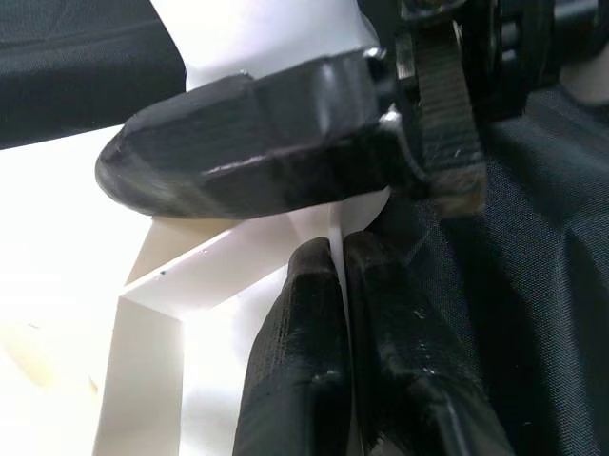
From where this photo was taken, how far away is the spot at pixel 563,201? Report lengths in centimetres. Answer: 11.5
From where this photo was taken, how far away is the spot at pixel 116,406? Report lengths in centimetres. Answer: 9.5
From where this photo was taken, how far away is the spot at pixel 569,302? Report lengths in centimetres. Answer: 10.7
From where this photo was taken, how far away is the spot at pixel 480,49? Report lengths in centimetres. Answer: 8.2
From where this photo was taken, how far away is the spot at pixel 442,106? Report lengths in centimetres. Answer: 7.1
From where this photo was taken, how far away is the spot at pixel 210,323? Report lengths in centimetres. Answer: 13.5
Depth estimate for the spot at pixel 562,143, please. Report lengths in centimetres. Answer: 12.1
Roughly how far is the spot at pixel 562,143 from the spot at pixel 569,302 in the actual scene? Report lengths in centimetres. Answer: 5.0
